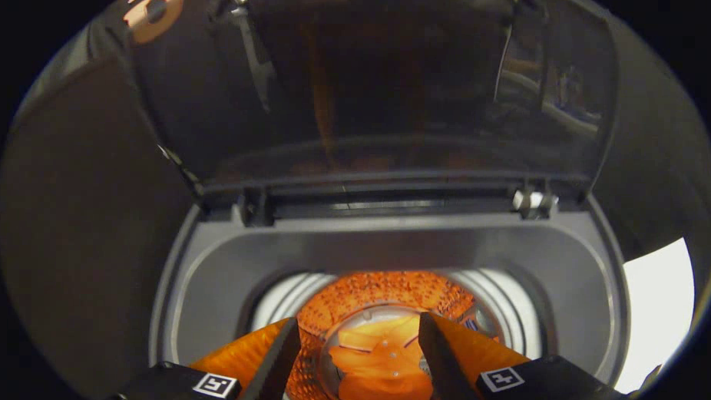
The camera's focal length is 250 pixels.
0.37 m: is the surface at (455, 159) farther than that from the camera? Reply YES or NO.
NO.
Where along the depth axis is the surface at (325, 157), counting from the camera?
About 0.210 m.
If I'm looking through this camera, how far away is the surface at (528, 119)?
About 0.166 m.
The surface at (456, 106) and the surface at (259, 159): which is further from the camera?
The surface at (259, 159).
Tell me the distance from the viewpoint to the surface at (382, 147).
About 0.200 m.
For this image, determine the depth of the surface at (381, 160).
About 0.210 m.
